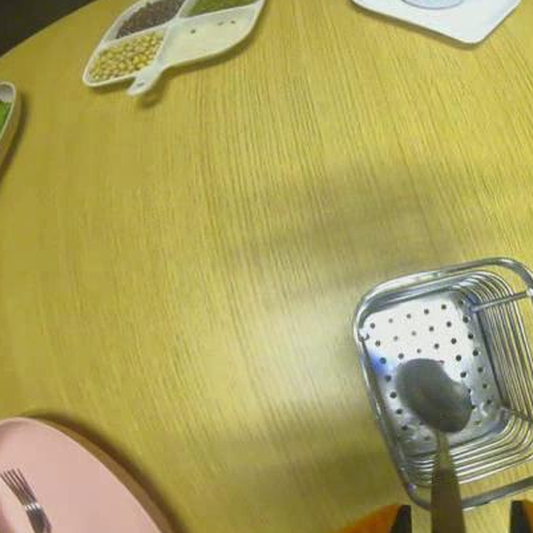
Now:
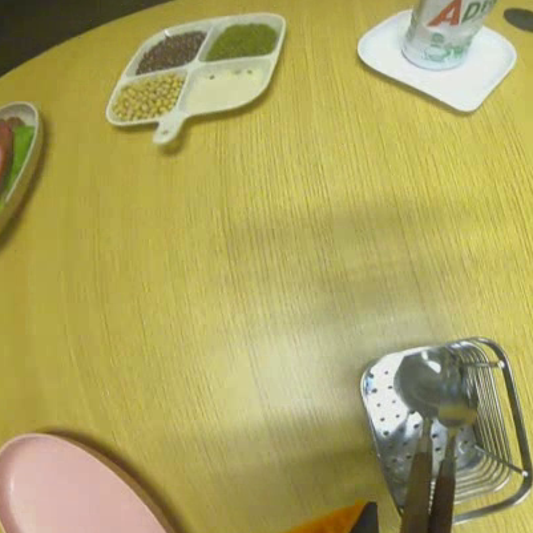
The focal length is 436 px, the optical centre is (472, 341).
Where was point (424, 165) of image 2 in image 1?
[427, 96]
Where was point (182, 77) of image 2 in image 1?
[162, 34]
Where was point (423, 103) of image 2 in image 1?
[422, 37]
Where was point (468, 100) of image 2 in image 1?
[472, 33]
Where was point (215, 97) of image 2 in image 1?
[196, 47]
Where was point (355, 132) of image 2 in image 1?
[348, 67]
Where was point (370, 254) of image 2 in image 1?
[369, 190]
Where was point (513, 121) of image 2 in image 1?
[523, 54]
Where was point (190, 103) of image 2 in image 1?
[169, 55]
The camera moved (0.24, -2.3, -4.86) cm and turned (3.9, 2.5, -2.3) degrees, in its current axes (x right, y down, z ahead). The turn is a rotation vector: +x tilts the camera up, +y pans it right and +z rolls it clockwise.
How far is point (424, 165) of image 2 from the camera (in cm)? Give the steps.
In image 1: (427, 96)
Lens distortion: too large to triangulate
Depth by eye: about 34.0 cm
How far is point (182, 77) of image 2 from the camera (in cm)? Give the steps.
In image 1: (162, 34)
Lens distortion: too large to triangulate
Depth by eye: about 25.9 cm
